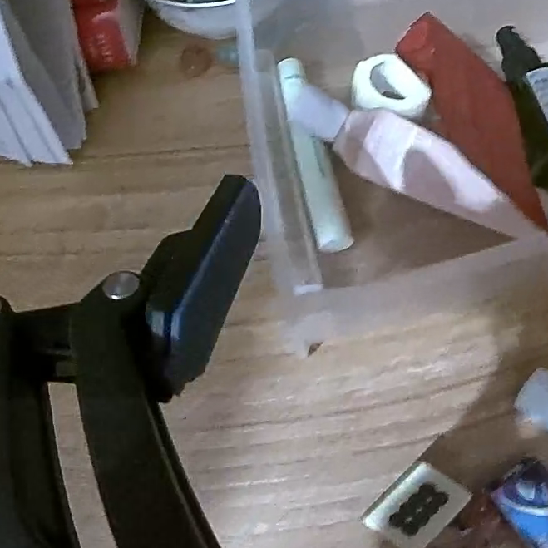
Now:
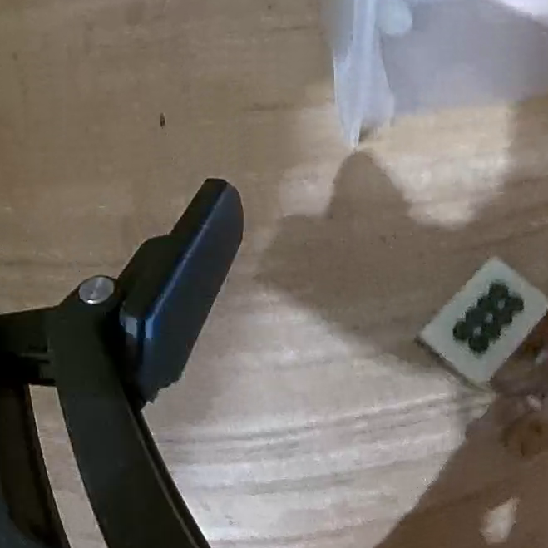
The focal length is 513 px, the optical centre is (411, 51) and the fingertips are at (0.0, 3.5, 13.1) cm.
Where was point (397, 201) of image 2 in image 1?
[344, 408]
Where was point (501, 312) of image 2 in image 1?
[429, 504]
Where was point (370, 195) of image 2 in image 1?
[321, 403]
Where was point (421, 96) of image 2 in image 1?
[362, 309]
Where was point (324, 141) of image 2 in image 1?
[277, 355]
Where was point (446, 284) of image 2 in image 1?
[385, 477]
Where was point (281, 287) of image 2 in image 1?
[251, 477]
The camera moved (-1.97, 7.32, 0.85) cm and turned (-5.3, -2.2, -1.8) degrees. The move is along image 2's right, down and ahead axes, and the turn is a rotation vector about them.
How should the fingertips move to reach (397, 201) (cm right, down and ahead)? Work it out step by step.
Match in image 1: (344, 408)
Lens distortion: too large to triangulate
Depth by eye: about 17.2 cm
Right of the camera: about -0.5 cm
Down from the camera: about 5.2 cm
From the fingertips = (right, down, depth) - fingertips = (-0.5, 5.2, 17.2) - (0.0, 3.5, 13.1) = (-0.5, 1.7, 4.1) cm
Between the fingers? no
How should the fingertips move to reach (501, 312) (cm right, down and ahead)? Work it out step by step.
Match in image 1: (429, 504)
Lens distortion: too large to triangulate
Depth by eye: about 13.5 cm
Right of the camera: about 2.6 cm
Down from the camera: about 7.7 cm
From the fingertips = (right, down, depth) - fingertips = (2.6, 7.7, 13.5) - (0.0, 3.5, 13.1) = (2.6, 4.2, 0.4) cm
Between the fingers? no
